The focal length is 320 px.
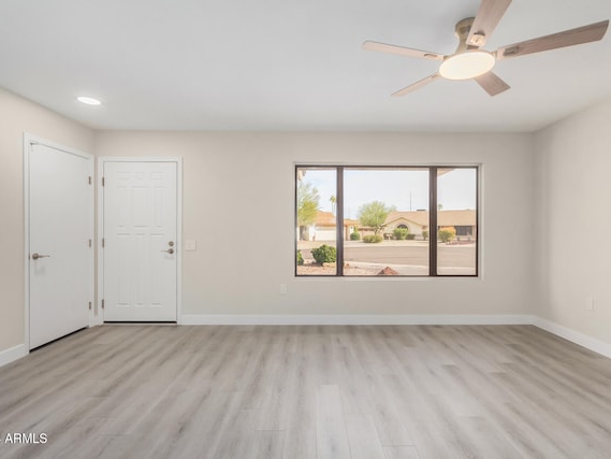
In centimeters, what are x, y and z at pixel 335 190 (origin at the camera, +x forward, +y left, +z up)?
(438, -42, 54)

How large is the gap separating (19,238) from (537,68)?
194 inches

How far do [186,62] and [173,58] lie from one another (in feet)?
0.31

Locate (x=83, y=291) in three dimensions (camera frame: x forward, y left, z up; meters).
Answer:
(4.05, 2.79, -0.78)

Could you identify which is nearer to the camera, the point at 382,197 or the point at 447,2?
the point at 447,2

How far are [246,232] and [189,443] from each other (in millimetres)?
2664

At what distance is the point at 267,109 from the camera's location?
3418mm

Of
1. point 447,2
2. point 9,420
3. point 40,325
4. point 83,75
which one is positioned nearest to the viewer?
point 447,2

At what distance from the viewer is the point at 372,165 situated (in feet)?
14.2

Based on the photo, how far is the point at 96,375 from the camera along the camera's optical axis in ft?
9.08

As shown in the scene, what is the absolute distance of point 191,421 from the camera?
2.08 m

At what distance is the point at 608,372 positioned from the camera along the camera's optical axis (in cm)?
271

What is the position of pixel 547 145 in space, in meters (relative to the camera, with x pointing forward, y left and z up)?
(3.91, -3.07, 1.06)

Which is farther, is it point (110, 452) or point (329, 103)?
point (329, 103)

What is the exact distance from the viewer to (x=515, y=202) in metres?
4.15

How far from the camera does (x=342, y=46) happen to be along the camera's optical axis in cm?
226

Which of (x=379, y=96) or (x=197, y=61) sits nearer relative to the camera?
(x=197, y=61)

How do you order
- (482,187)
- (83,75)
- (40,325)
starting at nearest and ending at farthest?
(83,75) → (40,325) → (482,187)

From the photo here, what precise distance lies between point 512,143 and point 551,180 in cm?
69

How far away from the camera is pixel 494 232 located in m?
4.17

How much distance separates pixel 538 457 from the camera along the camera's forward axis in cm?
170

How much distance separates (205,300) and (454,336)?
10.3 feet

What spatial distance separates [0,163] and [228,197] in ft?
7.17
